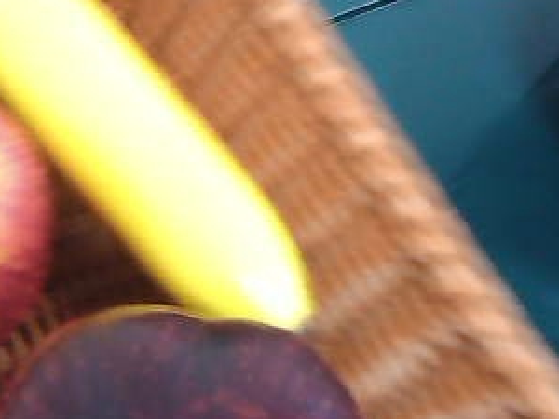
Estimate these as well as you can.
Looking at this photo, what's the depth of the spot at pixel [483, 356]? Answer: Approx. 20.1cm
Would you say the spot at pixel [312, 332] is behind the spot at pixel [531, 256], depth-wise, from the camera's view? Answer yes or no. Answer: No
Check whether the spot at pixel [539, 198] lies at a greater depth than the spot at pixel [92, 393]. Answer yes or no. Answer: Yes
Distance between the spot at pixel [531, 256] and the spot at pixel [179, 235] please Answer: Approx. 12.7cm
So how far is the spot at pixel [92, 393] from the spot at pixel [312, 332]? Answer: Approx. 14.4cm
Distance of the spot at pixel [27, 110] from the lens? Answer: Approx. 21.2cm
